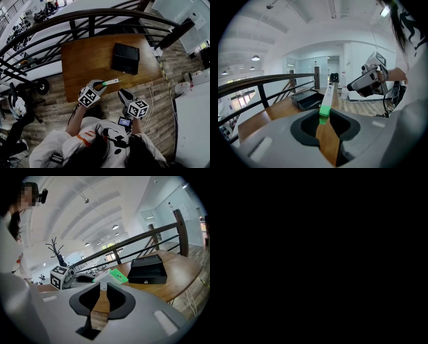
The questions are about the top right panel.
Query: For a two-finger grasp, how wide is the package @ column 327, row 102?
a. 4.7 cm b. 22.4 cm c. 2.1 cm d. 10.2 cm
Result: c. 2.1 cm
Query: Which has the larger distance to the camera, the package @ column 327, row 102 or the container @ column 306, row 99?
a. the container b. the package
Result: a. the container
